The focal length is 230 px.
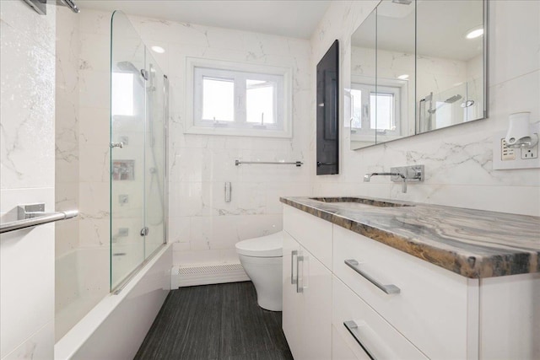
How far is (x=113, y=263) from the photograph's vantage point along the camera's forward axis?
3.99ft

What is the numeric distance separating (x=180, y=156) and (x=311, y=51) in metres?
1.72

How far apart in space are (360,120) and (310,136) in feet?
2.81

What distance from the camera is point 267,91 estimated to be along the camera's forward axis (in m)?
2.38

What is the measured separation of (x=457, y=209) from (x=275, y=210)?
1.62m

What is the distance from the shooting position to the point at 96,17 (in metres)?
2.01

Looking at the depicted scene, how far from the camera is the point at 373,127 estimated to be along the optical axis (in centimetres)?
145

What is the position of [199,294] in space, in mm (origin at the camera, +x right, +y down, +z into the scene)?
(-597, 972, 1924)

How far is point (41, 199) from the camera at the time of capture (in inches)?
25.4

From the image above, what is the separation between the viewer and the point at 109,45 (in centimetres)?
204

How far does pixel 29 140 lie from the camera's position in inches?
24.0

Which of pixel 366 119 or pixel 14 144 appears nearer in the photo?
pixel 14 144

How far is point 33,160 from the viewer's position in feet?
2.04

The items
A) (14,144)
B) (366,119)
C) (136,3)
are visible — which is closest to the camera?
(14,144)

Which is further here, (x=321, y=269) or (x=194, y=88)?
(x=194, y=88)

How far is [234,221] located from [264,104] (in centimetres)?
123

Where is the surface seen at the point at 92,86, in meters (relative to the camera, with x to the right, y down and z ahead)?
(-1.55, -0.82, 1.99)

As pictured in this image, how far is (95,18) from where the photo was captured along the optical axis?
2014 millimetres

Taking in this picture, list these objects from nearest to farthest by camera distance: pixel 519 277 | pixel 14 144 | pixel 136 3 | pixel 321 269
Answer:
pixel 519 277 < pixel 14 144 < pixel 321 269 < pixel 136 3

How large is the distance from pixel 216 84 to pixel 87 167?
1.38 meters

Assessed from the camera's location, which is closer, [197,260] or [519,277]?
[519,277]

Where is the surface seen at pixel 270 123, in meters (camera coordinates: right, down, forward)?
(0.00, -0.59, 2.37)

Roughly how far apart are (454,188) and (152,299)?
1.80m
